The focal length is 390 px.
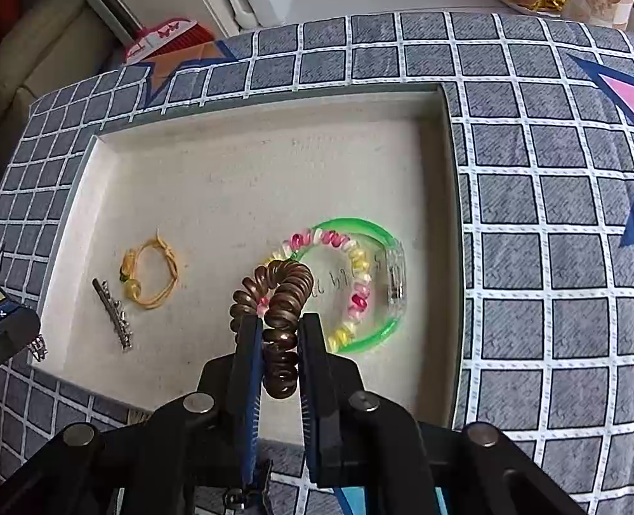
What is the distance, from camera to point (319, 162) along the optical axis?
260 mm

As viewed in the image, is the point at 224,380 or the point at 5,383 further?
the point at 5,383

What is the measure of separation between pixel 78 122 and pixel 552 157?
462 millimetres

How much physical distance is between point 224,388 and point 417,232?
17.1 cm

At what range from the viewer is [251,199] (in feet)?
0.864

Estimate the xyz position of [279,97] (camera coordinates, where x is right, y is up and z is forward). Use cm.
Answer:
(-2.4, 10.9, 25.0)

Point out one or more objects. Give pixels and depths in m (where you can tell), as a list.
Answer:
- green bangle (383, 329)
- metal hair clip (113, 314): 0.257 m
- yellow cord bracelet (154, 272)
- brown spiral hair tie (278, 304)
- pastel coil tie (351, 298)

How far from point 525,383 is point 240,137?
25.7cm

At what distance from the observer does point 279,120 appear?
268 mm

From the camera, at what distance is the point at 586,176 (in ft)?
0.681

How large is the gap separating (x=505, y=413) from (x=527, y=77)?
9.03 inches

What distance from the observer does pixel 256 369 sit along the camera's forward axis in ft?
0.298

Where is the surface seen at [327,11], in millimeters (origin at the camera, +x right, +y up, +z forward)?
(51, 797, 1097)

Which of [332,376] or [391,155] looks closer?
[332,376]

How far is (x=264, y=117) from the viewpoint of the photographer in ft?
0.877

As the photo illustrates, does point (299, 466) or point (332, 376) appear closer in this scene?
point (332, 376)

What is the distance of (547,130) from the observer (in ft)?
0.736

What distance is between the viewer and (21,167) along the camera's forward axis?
37.6 centimetres
